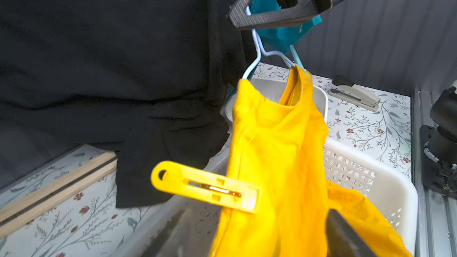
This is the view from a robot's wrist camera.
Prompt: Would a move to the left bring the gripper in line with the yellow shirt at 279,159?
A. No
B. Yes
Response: A

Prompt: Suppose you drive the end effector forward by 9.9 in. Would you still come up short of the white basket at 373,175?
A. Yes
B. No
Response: B

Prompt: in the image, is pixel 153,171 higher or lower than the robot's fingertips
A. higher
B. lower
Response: A

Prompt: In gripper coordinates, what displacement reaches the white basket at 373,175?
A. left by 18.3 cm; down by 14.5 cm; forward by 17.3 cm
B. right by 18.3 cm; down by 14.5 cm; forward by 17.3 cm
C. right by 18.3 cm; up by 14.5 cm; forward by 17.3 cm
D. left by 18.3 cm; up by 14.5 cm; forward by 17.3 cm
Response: B

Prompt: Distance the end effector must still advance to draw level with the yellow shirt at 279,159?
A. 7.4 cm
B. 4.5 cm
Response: A

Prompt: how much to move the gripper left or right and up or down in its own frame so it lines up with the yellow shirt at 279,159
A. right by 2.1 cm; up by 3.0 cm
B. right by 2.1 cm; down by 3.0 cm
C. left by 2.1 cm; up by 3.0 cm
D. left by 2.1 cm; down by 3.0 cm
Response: B

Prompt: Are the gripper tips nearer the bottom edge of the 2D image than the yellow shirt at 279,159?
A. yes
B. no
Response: A

